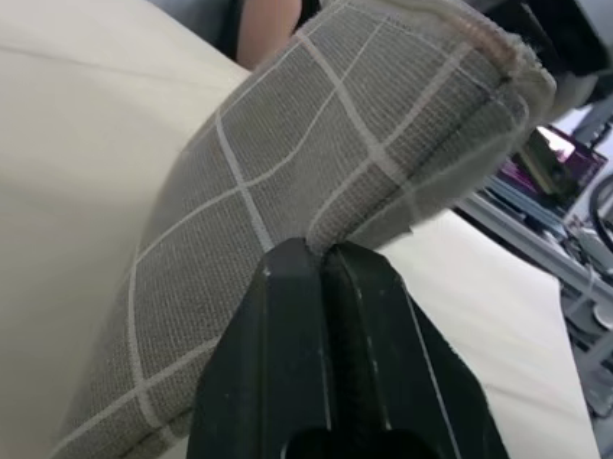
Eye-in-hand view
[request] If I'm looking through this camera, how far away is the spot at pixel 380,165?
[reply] Estimated at 9.0cm.
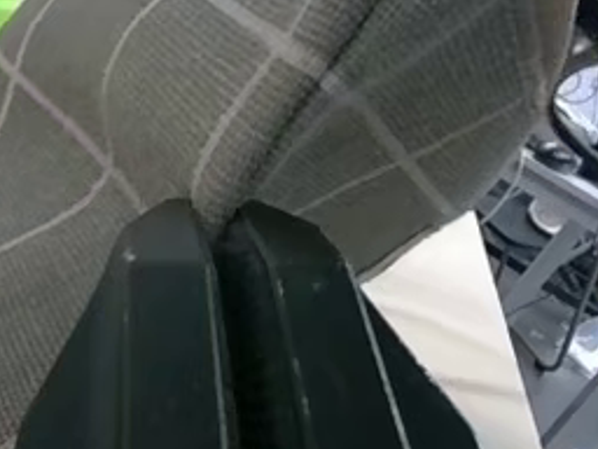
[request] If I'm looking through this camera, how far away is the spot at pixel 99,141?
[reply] Estimated at 12.4cm.
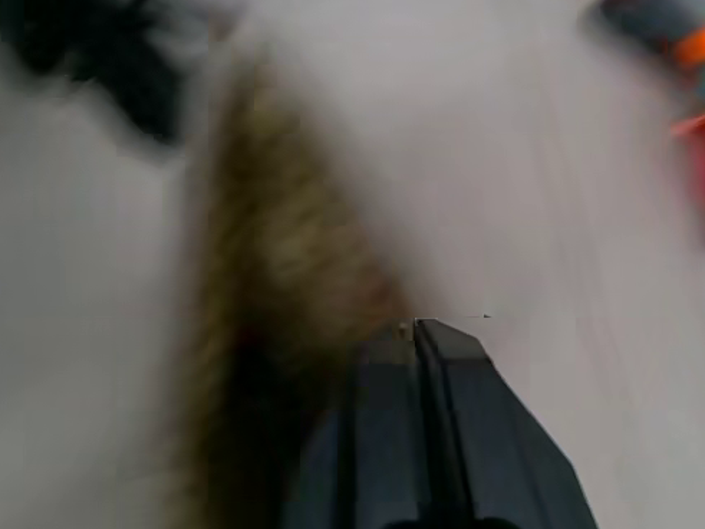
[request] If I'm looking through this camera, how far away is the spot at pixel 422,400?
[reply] Estimated at 7.1cm.
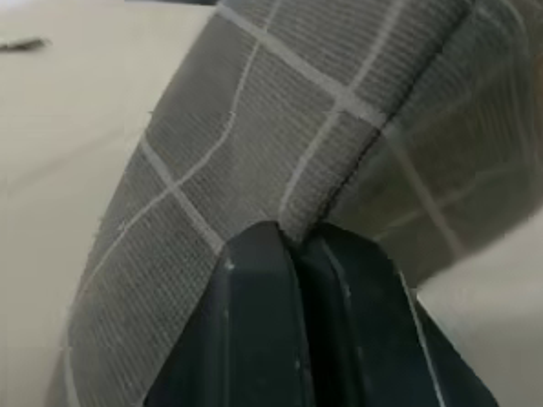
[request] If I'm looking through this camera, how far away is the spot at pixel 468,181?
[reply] Estimated at 10.7cm.
